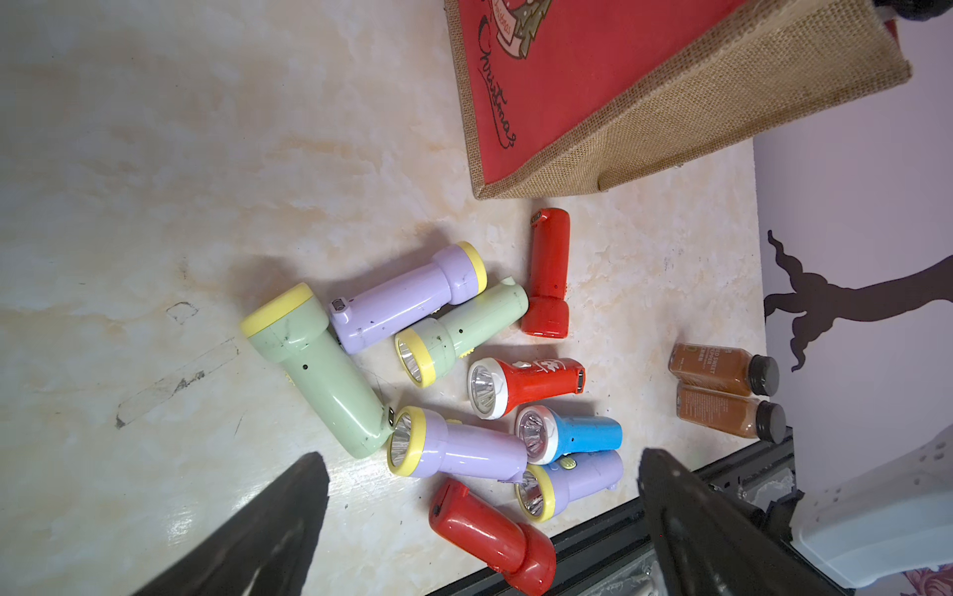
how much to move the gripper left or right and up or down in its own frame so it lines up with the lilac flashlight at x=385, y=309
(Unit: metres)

The sideways and vertical offset from the gripper's axis to the lilac flashlight at x=385, y=309 is 0.069 m left and 0.035 m down.

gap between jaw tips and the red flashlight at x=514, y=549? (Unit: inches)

9.8 in away.

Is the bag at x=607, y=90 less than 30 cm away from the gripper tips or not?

Yes.

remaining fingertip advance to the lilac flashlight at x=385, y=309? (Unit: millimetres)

Close to 147 mm.

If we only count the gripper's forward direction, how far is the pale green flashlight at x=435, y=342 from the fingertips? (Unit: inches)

Around 5.7 in forward.

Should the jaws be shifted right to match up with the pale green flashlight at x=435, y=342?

No.

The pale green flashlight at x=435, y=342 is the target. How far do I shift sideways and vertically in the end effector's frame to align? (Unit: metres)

It's 0.034 m left and 0.060 m down in the gripper's frame.

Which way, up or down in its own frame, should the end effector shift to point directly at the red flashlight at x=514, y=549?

For pointing at the red flashlight at x=514, y=549, the required vertical shift in the gripper's own frame is down.

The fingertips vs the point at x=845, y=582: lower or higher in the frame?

In the frame, the fingertips appear higher than the point at x=845, y=582.

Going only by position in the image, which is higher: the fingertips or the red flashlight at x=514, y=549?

The fingertips are higher in the image.

